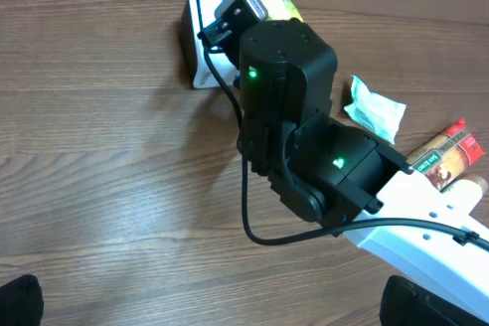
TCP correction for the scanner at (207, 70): 0.1 centimeters to the right, 1.1 centimeters up
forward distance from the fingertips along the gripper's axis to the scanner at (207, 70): 40.8 centimeters
